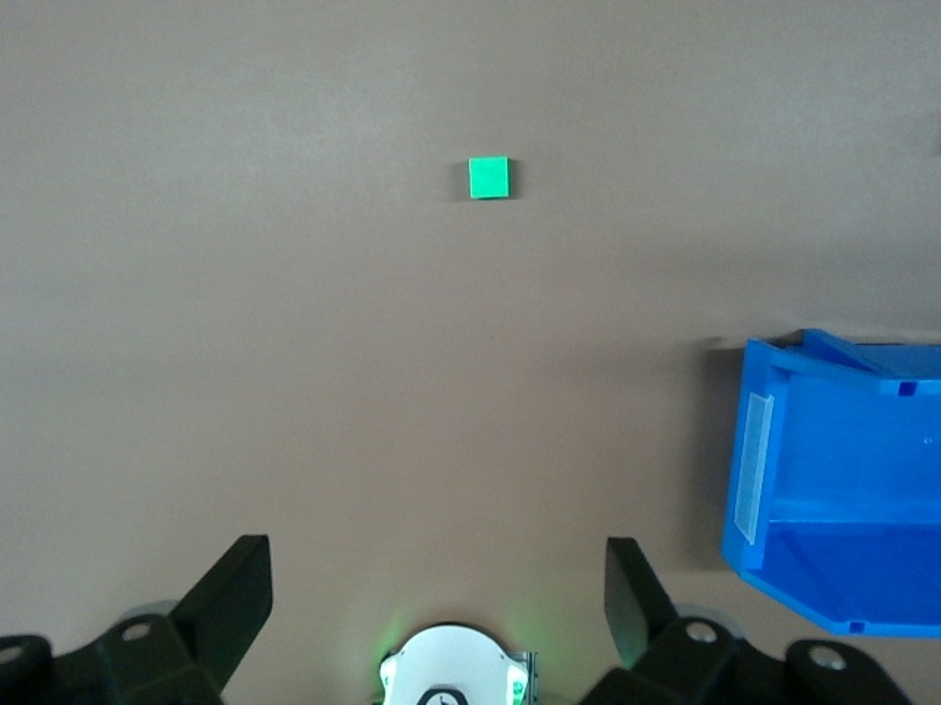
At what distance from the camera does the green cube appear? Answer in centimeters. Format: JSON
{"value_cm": 52.1}
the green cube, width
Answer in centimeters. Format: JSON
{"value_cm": 3.7}
